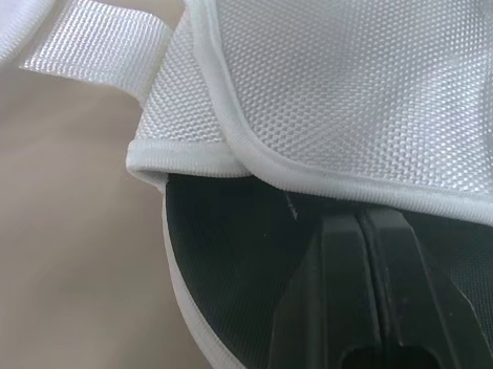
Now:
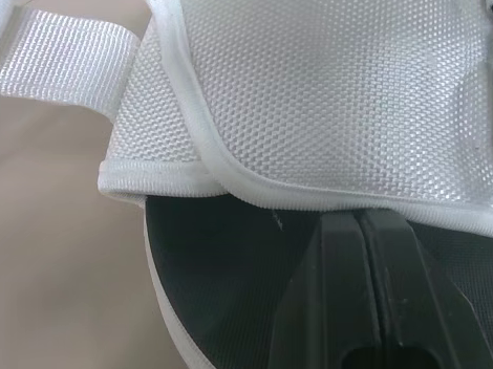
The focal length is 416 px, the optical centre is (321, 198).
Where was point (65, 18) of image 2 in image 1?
[104, 6]
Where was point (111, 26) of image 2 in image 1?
[147, 16]
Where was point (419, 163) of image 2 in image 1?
[437, 154]
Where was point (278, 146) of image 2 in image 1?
[301, 130]
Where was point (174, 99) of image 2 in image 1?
[203, 84]
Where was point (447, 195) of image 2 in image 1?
[464, 186]
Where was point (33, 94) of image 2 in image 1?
[70, 74]
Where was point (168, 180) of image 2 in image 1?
[195, 162]
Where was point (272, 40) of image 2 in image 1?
[300, 32]
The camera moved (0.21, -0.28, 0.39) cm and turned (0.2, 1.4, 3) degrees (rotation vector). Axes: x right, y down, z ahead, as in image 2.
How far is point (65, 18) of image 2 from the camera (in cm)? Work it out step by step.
Match in image 1: (104, 6)
Lens distortion: small
With the camera's turn undone = (104, 6) rotated by (-0.2, -1.4, -3) degrees = (81, 17)
Shift in x = 81 - 65 = 16 px
Pixels from centre = 81 - 321 = -240 px
Depth = (focal length · move right - pixels from centre · move ahead) / shift = (416 · 0.21 - (-240) · 0.39) / 16 = (87.36 - (-93.6)) / 16 = 180.96 / 16 = 11.3 cm
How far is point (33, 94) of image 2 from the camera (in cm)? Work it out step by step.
Match in image 1: (70, 74)
Lens distortion: small
With the camera's turn undone = (70, 74) rotated by (-0.2, -1.4, -3) degrees = (50, 87)
Shift in x = 50 - 33 = 17 px
Pixels from centre = 50 - 321 = -271 px
Depth = (focal length · move right - pixels from centre · move ahead) / shift = (416 · 0.21 - (-271) · 0.39) / 17 = (87.36 - (-105.69)) / 17 = 193.05 / 17 = 11.4 cm
